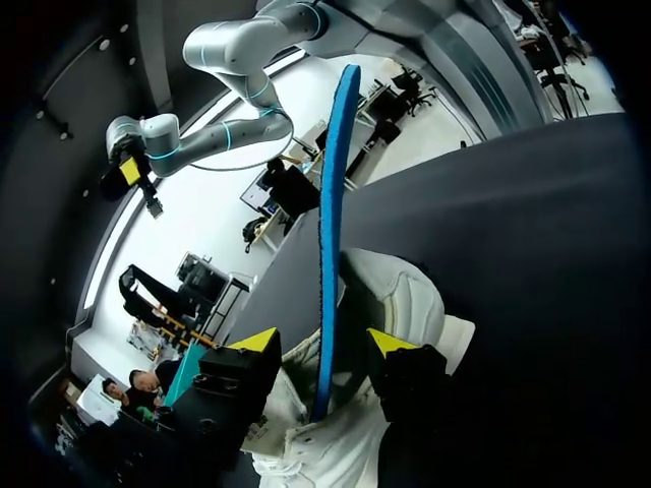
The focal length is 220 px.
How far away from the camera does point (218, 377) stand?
0.068 metres

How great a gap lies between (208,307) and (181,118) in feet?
8.794

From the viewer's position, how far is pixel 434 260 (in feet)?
0.718

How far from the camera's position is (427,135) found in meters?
2.171

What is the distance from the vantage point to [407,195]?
34.9cm

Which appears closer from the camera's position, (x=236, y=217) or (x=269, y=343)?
(x=269, y=343)

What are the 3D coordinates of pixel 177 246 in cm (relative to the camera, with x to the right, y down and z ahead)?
(-204.4, -3.9, 250.7)

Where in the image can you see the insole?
(328, 234)

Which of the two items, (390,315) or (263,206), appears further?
(263,206)

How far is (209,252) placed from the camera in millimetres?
2696

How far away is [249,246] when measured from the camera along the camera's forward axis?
109.08 inches

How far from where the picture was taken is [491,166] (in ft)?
0.676

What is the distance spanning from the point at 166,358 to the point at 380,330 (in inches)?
143.53

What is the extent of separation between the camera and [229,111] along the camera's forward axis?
9.045 ft

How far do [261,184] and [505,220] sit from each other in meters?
3.135

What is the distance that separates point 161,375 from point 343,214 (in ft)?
6.243

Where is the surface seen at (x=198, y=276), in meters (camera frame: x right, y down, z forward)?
(-1.522, 0.326, 2.296)

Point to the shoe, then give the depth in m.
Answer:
(407,299), 0.117 m

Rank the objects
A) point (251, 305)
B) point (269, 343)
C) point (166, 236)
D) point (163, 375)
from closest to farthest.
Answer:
point (269, 343)
point (251, 305)
point (163, 375)
point (166, 236)
